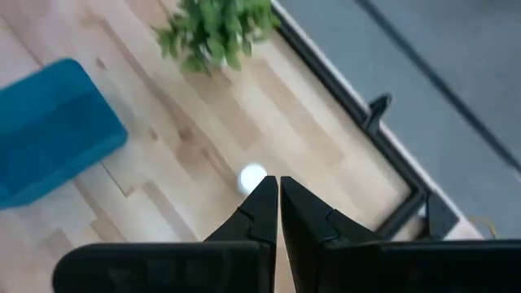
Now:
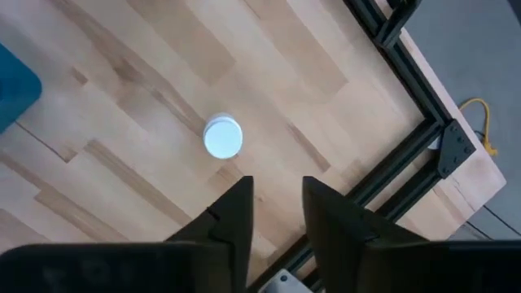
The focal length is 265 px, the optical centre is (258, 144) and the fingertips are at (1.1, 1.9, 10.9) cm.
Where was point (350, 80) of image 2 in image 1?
[346, 155]
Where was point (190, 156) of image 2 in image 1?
[221, 202]
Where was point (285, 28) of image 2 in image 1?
[298, 115]
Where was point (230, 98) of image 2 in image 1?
[258, 160]
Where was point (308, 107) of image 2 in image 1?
[316, 172]
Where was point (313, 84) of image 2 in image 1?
[319, 155]
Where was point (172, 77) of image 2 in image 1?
[218, 142]
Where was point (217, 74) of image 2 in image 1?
[250, 142]
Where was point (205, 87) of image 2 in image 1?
[240, 151]
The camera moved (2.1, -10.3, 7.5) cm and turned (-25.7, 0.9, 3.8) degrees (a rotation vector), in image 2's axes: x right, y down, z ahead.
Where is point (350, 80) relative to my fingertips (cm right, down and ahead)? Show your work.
Same point in image 1: (346, 155)
Lens distortion: small
Without the rotation = (346, 155) rotated by (25.7, -0.9, -3.8) degrees = (346, 24)
Shift in y = 24 − 80 = -56 px
Pixels from centre = 24 − 144 = -120 px
Depth = (focal length × move down − pixels from centre × move ahead) / shift = (265 × (-10.3) − (-120) × 7.5) / (-56) = (-2729.5 − (-900)) / (-56) = -1829.5 / (-56) = 32.7 cm
Right of the camera = (x − centre x) × depth / focal length = (350 − 258) × 32.7 / 265 = 11.4 cm
Down from the camera = (y − centre y) × depth / focal length = (80 − 144) × 32.7 / 265 = -7.9 cm
From the fingertips = (right, down, depth) − fingertips = (11.4, -7.9, 32.7) − (1.1, 1.9, 10.9) = (10.3, -9.8, 21.8) cm
Between the fingers? no
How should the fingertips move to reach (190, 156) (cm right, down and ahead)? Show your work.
Same point in image 1: (221, 202)
Lens distortion: small
Without the rotation = (221, 202) rotated by (25.7, -0.9, -3.8) degrees = (217, 84)
Shift in y = 84 − 156 = -72 px
Pixels from centre = 84 − 144 = -60 px
Depth = (focal length × move down − pixels from centre × move ahead) / shift = (265 × (-10.3) − (-60) × 7.5) / (-72) = (-2729.5 − (-450)) / (-72) = -2279.5 / (-72) = 31.7 cm
Right of the camera = (x − centre x) × depth / focal length = (190 − 258) × 31.7 / 265 = -8.1 cm
Down from the camera = (y − centre y) × depth / focal length = (156 − 144) × 31.7 / 265 = 1.4 cm
From the fingertips = (right, down, depth) − fingertips = (-8.1, 1.4, 31.7) − (1.1, 1.9, 10.9) = (-9.2, -0.5, 20.8) cm
Between the fingers? no
